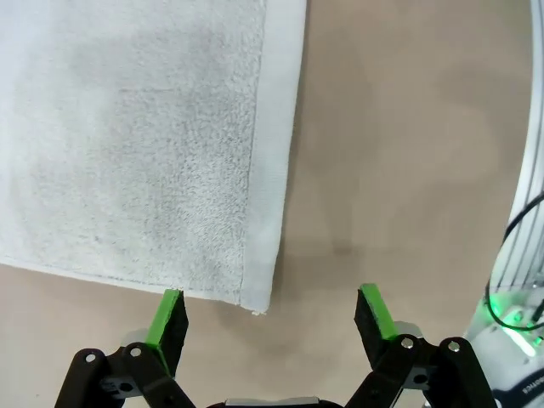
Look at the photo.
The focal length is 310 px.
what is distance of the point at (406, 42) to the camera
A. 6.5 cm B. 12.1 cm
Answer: B
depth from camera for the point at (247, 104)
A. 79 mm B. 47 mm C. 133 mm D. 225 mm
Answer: C
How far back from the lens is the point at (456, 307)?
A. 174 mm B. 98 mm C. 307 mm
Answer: A
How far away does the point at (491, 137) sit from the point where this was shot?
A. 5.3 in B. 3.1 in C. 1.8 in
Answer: A
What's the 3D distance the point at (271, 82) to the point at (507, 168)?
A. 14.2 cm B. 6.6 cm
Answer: A
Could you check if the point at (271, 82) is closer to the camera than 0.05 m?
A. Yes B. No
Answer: B
